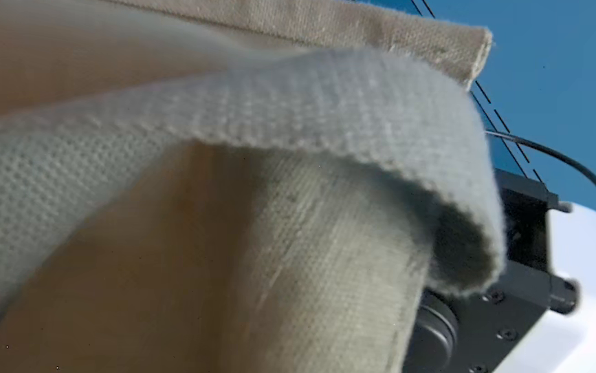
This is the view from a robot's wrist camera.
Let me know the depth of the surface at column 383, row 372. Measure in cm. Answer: 6 cm
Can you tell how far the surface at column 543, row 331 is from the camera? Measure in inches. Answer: 6 in
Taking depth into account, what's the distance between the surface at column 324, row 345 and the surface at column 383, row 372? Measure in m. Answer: 0.01 m
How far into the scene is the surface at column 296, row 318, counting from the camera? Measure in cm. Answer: 6 cm
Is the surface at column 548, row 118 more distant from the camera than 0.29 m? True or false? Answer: true
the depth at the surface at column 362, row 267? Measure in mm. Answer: 65 mm
